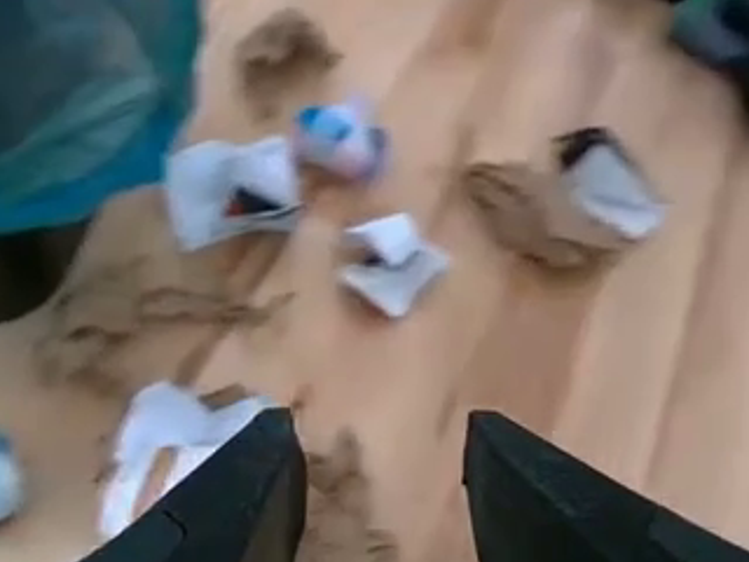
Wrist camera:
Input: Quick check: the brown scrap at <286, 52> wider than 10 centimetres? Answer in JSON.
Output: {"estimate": false}
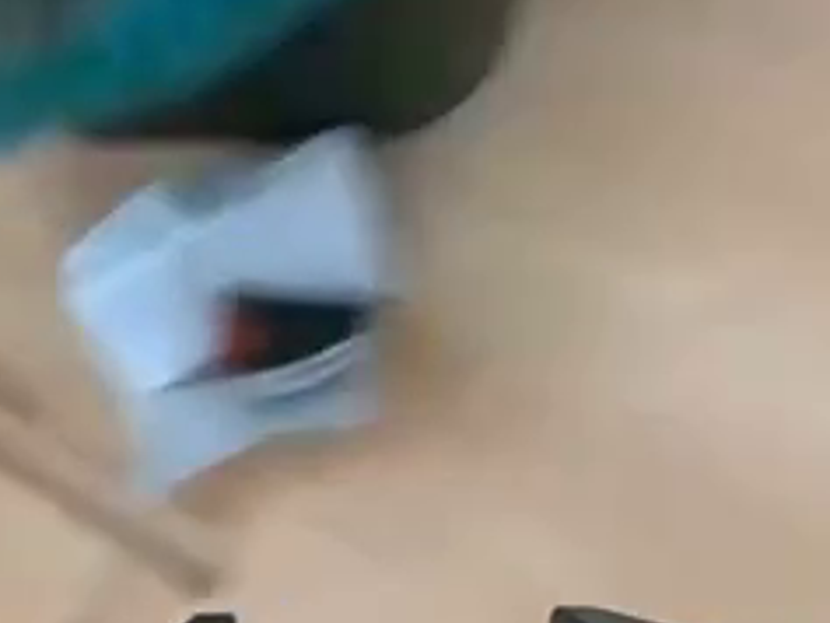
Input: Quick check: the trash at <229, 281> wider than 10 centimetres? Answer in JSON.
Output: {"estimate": false}
